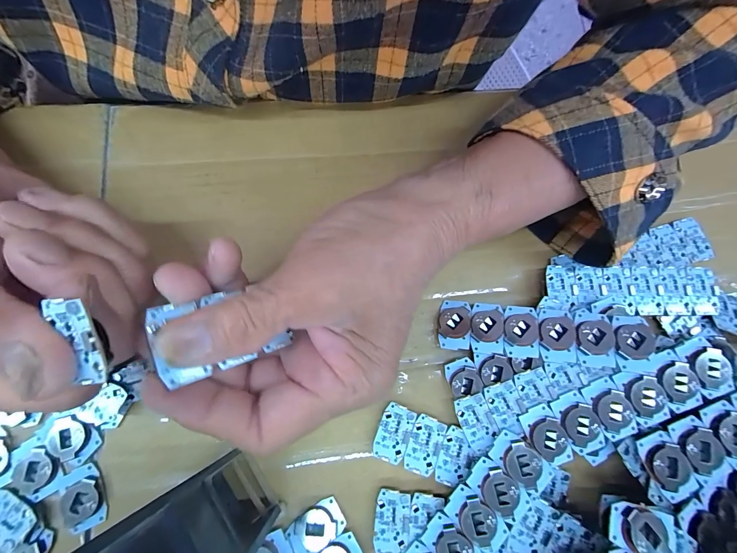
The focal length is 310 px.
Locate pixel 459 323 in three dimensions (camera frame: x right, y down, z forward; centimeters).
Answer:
(5.3, 2.8, 18.3)

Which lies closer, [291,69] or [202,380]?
[202,380]

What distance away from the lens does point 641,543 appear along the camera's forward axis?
0.133 meters

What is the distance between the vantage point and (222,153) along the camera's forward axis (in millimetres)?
207

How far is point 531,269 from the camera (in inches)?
8.06

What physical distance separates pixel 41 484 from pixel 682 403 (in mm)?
328

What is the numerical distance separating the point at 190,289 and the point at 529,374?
17.5 centimetres

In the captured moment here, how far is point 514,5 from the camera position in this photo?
0.149 metres

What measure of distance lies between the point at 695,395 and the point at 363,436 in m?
0.173

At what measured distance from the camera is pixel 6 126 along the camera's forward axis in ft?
0.646

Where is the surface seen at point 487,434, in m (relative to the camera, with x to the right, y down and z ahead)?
(0.065, 0.086, 0.172)

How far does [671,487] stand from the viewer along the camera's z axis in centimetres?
15.1

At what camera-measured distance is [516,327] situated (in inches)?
6.94

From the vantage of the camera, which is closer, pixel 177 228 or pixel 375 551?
pixel 375 551

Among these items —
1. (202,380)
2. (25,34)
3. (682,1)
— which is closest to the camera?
(202,380)

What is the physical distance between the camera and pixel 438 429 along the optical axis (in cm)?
17.5

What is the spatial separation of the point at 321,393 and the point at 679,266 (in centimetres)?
23.4

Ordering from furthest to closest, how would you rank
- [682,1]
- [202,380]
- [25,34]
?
[25,34]
[682,1]
[202,380]

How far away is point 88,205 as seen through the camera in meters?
0.134

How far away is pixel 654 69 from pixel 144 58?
267 millimetres

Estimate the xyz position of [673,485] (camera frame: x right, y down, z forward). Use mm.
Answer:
(146, 100, 150)

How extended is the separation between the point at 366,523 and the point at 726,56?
28.5 centimetres
